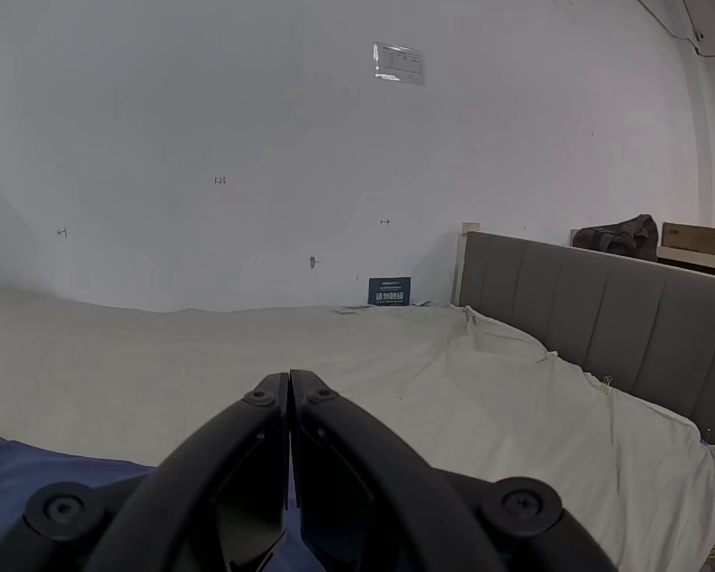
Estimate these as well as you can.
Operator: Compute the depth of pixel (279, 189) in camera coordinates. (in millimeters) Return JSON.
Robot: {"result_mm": 1055}
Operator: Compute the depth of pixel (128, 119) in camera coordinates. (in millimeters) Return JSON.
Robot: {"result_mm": 818}
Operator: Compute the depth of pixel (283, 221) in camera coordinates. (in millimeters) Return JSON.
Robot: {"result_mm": 1087}
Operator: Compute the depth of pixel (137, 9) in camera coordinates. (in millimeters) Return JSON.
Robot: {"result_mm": 689}
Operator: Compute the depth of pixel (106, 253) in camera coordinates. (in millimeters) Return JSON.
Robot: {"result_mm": 916}
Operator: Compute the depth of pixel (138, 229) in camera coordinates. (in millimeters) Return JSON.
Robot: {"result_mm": 935}
